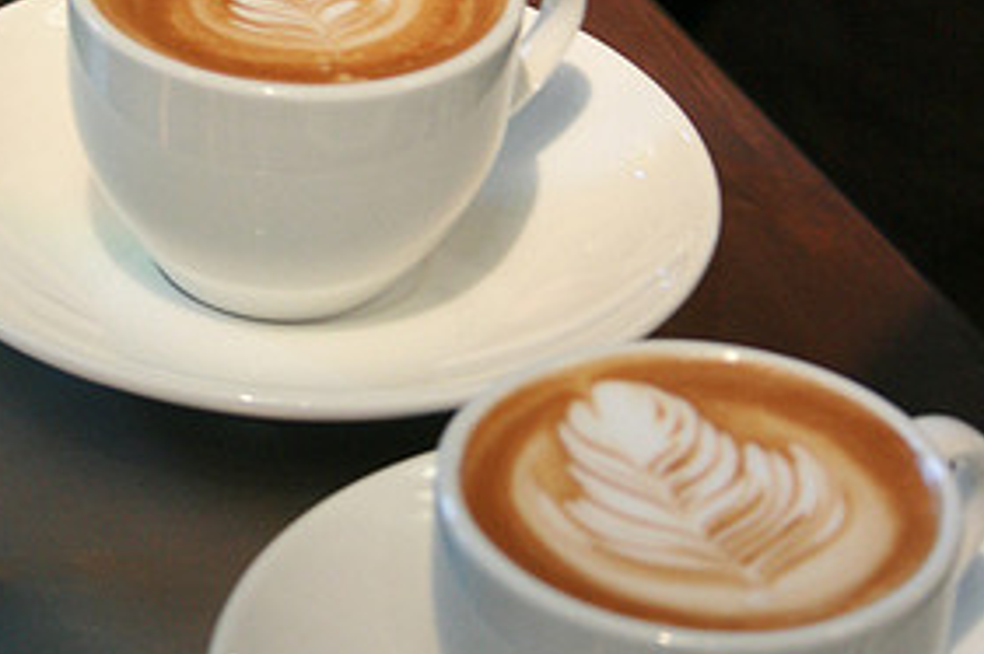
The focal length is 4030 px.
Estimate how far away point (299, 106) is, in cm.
76.6
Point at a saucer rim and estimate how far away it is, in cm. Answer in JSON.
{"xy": [281, 337], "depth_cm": 79.4}
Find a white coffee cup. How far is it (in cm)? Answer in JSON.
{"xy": [744, 543], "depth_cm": 67.3}
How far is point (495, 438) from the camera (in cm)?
69.2
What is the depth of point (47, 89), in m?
0.848
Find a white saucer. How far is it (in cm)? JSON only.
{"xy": [397, 354], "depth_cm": 78.8}
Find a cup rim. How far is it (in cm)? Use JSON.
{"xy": [688, 631], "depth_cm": 64.8}
